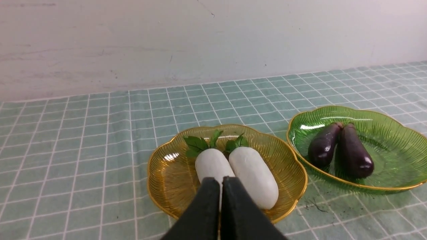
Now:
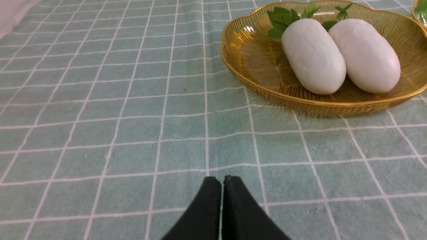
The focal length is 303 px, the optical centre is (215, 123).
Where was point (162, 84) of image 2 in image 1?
[97, 213]
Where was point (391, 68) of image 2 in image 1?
[270, 192]
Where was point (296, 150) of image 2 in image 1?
out of view
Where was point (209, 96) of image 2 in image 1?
[139, 222]
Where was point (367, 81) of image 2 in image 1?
[256, 202]
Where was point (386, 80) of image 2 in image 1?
[268, 201]
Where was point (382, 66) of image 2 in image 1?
[264, 191]
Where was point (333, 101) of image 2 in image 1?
hidden
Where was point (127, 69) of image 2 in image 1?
[63, 199]
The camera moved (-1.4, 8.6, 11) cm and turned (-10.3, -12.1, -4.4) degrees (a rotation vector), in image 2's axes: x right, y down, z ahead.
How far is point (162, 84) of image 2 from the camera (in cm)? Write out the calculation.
Same point in image 1: (97, 213)
Lens distortion: small
Corrected for the turn = (97, 213) rotated by (10.3, 12.1, 4.4) degrees = (165, 147)
Parallax in y = 147 - 84 = 63 px
Pixels from centre = 147 - 123 = 24 px
Depth = (focal length * move down - pixels from centre * move ahead) / parallax = (303 * 8.6 - 24 * 11) / 63 = (2605.8 - 264) / 63 = 2341.8 / 63 = 37.2 cm
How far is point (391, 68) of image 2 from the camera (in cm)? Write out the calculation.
Same point in image 1: (270, 192)
Lens distortion: small
Corrected for the turn = (270, 192) rotated by (10.3, 12.1, 4.4) degrees = (334, 145)
Parallax in y = 145 - 68 = 77 px
Pixels from centre = 145 - 123 = 22 px
Depth = (focal length * move down - pixels from centre * move ahead) / parallax = (303 * 8.6 - 22 * 11) / 77 = (2605.8 - 242) / 77 = 2363.8 / 77 = 30.7 cm
